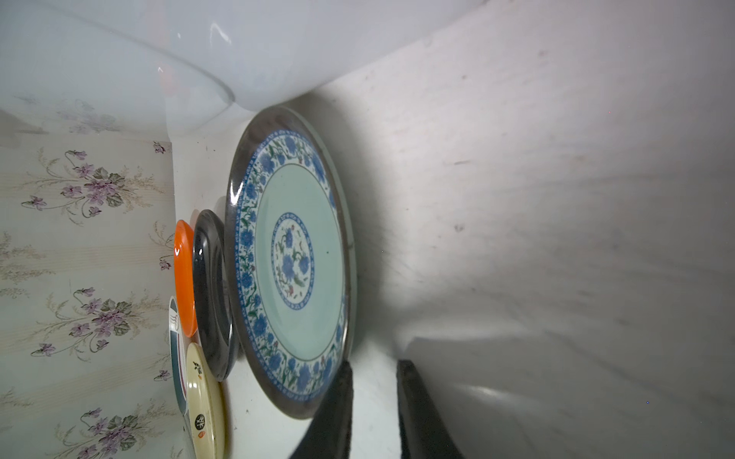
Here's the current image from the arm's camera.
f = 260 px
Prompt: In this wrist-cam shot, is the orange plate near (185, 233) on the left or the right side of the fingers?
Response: Easy: left.

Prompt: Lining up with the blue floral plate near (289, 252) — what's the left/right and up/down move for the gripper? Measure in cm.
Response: 4.7 cm to the left and 1.0 cm up in the end effector's frame.

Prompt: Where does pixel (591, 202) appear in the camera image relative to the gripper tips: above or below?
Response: Pixel (591, 202) appears above the gripper tips in the camera image.

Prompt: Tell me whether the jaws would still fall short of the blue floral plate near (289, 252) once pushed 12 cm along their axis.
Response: no

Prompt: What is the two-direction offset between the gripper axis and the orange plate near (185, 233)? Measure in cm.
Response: In gripper coordinates, pointing the fingers straight at the orange plate near (185, 233) calls for a shift of 26.2 cm to the left and 8.0 cm down.

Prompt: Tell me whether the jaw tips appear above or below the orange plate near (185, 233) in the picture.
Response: The jaw tips appear below the orange plate near (185, 233) in the picture.

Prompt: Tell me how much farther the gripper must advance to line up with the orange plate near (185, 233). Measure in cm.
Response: Approximately 25.6 cm.

